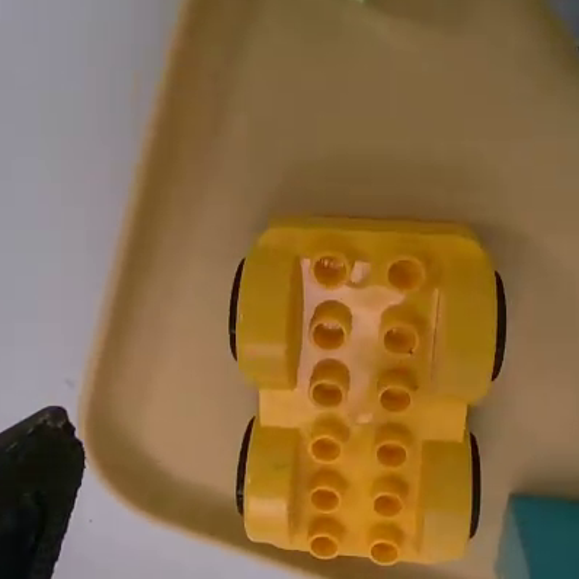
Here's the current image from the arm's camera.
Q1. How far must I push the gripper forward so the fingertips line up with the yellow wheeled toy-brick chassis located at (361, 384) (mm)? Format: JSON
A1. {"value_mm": 39}

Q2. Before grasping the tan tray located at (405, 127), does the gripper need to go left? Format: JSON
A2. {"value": false}

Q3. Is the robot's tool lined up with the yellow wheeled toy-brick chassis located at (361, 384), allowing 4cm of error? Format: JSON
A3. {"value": true}

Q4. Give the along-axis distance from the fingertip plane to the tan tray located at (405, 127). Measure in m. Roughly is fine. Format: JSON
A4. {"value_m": 0.07}

